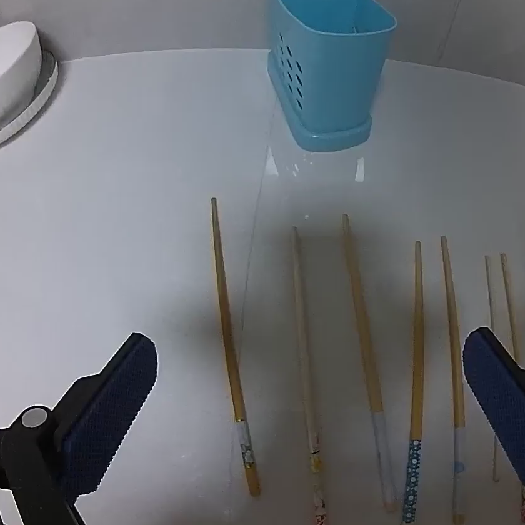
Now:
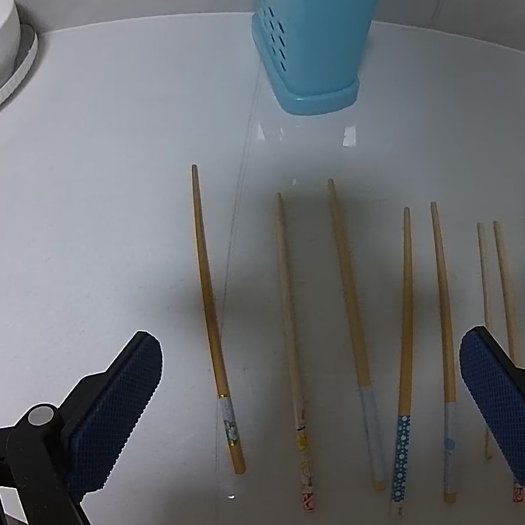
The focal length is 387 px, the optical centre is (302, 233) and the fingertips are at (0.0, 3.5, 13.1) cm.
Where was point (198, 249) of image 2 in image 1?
[217, 280]
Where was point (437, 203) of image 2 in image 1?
[447, 237]
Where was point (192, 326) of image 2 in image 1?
[211, 354]
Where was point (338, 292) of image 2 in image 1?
[351, 323]
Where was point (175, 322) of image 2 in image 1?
[193, 350]
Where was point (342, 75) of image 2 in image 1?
[355, 114]
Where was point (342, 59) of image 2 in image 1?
[356, 98]
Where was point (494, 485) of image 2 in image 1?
[502, 506]
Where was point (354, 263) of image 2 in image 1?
[367, 295]
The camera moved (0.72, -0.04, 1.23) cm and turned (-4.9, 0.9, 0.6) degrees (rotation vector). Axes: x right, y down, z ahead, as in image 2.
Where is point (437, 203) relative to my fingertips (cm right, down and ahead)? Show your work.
In image 1: (447, 237)
Lens distortion: small
With the camera's turn undone = (447, 237) rotated by (4.9, -0.9, -0.6) degrees = (440, 202)
Shift in x = 440 − 437 = 3 px, too small to triangulate
Estimated depth ≈ 32.1 cm
Right of the camera ≈ 11.7 cm
Down from the camera ≈ -2.6 cm
From the fingertips = (right, down, depth) − fingertips = (11.7, -2.6, 32.1) − (0.0, 3.5, 13.1) = (11.7, -6.1, 19.0) cm
Would the fingertips close on that exact spot? no
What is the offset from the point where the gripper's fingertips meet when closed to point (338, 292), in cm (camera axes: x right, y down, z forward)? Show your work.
In image 1: (351, 323)
Lens distortion: small
With the camera's turn undone = (351, 323) rotated by (4.9, -0.9, -0.6) degrees = (345, 288)
Shift in x = 345 − 338 = 7 px, too small to triangulate
Estimated depth ≈ 29.0 cm
Right of the camera = (x − centre x) × depth ÷ focal length = (338 − 302) × 29.0 ÷ 387 = 2.7 cm
Down from the camera = (y − centre y) × depth ÷ focal length = (292 − 233) × 29.0 ÷ 387 = 4.4 cm
From the fingertips = (right, down, depth) − fingertips = (2.7, 4.4, 29.0) − (0.0, 3.5, 13.1) = (2.7, 0.9, 15.9) cm
Would the fingertips close on that exact spot? no
